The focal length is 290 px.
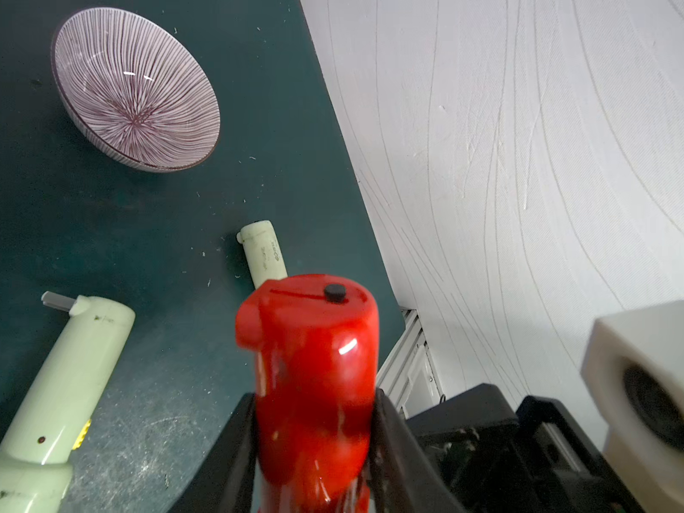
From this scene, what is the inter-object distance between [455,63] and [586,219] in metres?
0.285

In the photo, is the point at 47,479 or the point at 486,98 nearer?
the point at 47,479

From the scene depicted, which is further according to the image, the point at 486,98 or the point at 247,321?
the point at 486,98

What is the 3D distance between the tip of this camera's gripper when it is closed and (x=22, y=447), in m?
0.174

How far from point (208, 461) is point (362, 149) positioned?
571 millimetres

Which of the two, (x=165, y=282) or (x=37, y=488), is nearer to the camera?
(x=37, y=488)

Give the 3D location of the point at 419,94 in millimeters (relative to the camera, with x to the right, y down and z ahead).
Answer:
(127, -256, 494)

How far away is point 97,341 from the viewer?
170 mm

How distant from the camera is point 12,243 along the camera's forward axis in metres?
0.164

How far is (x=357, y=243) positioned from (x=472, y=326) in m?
0.281

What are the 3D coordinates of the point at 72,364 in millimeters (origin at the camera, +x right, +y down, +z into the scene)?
(-165, 62, 161)

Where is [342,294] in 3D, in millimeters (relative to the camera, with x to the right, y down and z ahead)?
(0, 10, 81)

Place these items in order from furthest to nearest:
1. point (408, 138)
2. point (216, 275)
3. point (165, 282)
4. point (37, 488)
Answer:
point (408, 138) > point (216, 275) > point (165, 282) > point (37, 488)

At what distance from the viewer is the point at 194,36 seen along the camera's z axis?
0.294 meters

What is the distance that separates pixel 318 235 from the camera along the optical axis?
0.415 meters

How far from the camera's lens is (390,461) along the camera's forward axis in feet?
0.228

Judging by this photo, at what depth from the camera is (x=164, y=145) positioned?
23.4cm

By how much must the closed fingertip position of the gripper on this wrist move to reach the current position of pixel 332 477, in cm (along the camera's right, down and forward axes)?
(0.8, -0.3, -3.3)

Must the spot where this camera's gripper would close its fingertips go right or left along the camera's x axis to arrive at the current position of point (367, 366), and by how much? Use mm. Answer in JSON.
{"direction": "right", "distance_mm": 17}

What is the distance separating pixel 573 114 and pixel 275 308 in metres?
0.503

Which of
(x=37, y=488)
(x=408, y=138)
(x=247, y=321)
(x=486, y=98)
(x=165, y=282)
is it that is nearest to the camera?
(x=247, y=321)

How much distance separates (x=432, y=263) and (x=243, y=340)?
54.0 centimetres

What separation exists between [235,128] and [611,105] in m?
0.467

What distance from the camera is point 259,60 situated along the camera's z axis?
14.58 inches

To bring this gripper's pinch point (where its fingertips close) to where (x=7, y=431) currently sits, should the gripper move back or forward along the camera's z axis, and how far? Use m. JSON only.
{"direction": "forward", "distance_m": 0.046}

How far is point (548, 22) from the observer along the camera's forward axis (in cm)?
39.3

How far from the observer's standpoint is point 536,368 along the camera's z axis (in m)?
0.554
